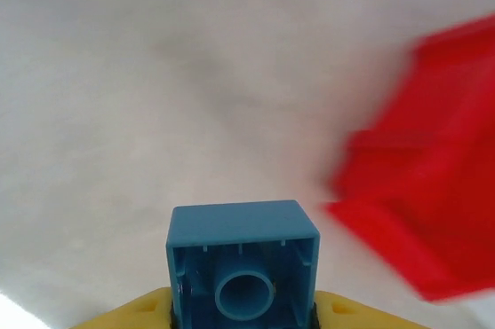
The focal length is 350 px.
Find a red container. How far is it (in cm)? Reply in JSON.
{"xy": [443, 188], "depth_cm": 28.0}
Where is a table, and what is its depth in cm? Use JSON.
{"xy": [98, 98], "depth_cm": 18.4}
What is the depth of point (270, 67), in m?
0.219
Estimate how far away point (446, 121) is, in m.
0.178
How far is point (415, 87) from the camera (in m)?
0.232
